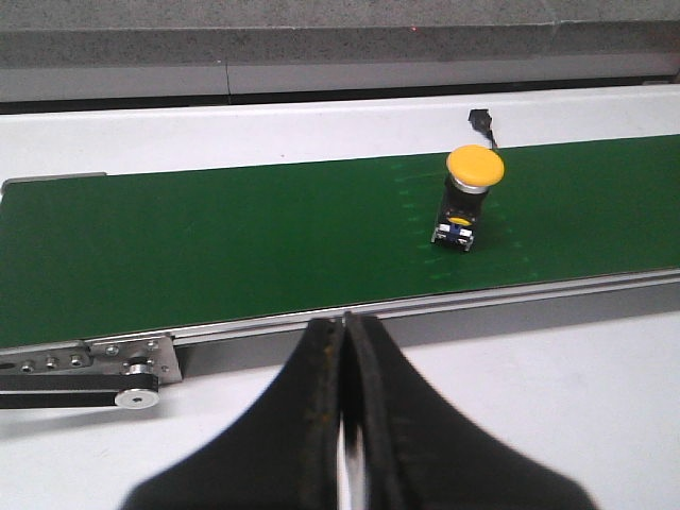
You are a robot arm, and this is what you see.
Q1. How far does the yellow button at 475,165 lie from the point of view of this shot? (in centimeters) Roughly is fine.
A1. roughly 35 centimeters

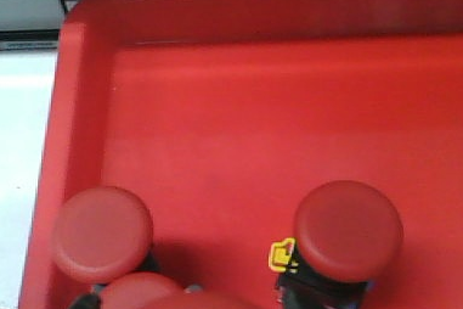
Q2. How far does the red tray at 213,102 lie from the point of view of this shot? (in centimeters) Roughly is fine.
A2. roughly 33 centimeters

